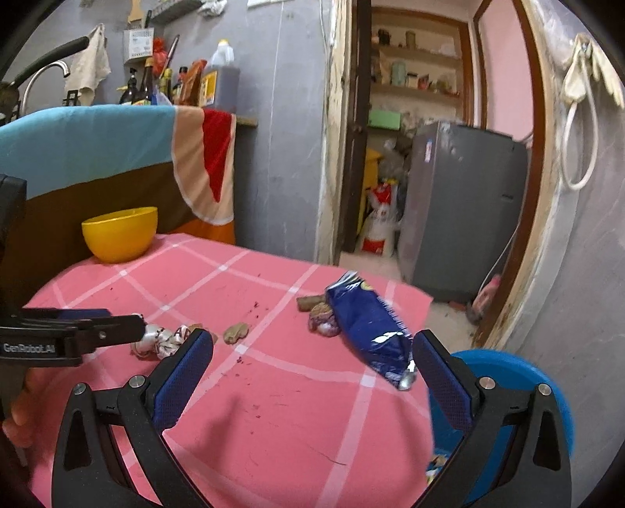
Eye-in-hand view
Find the distance between the spot at pixel (127, 318) and the spot at pixel (308, 467). (Unit: centimetres)

14.1 centimetres

Checking: how far is the spot at pixel (436, 253) from the spot at pixel (408, 449)? (Unit: centimetres)

102.2 centimetres

Work out which of the spot at pixel (408, 449) and the spot at pixel (378, 149) is closer to the camera.

the spot at pixel (408, 449)

How far apart, point to point, are the spot at pixel (176, 87) and the spot at pixel (378, 149)? (Unit: centimetres)

128.6 centimetres

How far does the camera sit from the spot at pixel (308, 467)? (Unit: centimetres)

9.3 centimetres

Does the spot at pixel (127, 318) lie beyond 30 centimetres of the camera? Yes or no?

no

Seen from the camera, which is farther off, the spot at pixel (176, 87) or the spot at pixel (436, 253)?

the spot at pixel (436, 253)

Guess how far the spot at pixel (306, 194) is from the lens. (Unit: centimetres)

67.3 centimetres

